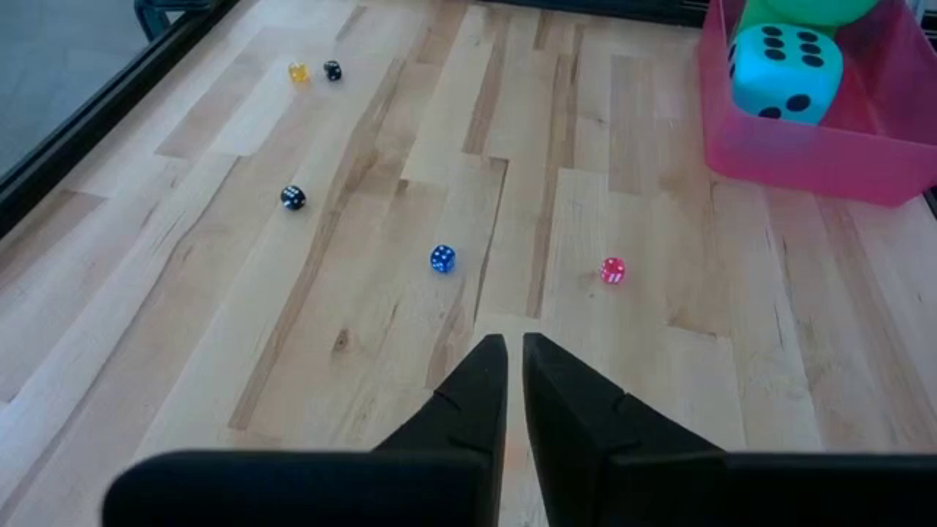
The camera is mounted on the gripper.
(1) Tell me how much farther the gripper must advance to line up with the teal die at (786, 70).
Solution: About 31.0 cm, forward only.
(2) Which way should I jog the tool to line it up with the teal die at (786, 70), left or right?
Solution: From what I can see, right.
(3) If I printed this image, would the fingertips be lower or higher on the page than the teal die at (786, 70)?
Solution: In the image, the fingertips appear lower than the teal die at (786, 70).
